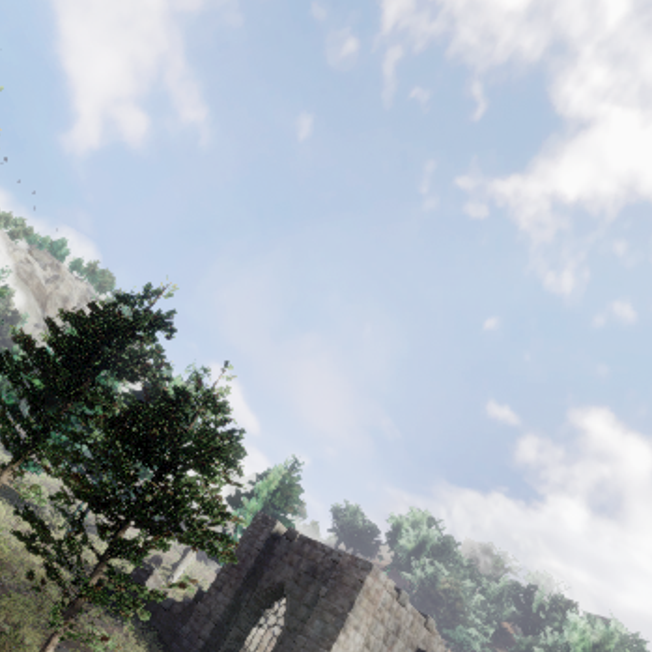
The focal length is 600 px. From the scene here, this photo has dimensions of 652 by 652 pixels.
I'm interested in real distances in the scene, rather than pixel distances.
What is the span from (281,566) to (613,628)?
135 feet

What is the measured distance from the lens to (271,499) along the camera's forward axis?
1522 inches

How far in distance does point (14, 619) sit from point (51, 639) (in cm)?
404

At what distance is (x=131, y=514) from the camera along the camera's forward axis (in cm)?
1216

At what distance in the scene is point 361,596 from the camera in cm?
1962

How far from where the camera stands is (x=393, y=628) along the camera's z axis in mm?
21530

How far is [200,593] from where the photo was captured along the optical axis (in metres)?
22.8

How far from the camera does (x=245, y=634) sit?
2119 cm

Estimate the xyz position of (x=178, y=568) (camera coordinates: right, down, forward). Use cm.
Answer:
(-826, 1335, 3190)

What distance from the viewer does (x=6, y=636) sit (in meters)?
12.3

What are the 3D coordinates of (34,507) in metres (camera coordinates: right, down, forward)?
(-17.70, 10.99, 33.92)

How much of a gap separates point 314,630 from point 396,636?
3861 mm

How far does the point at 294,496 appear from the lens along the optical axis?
38.7m

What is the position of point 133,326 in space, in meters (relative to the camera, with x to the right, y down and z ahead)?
(-7.89, 0.04, 23.28)

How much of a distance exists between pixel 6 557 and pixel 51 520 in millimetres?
11014

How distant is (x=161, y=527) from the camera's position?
13.1m
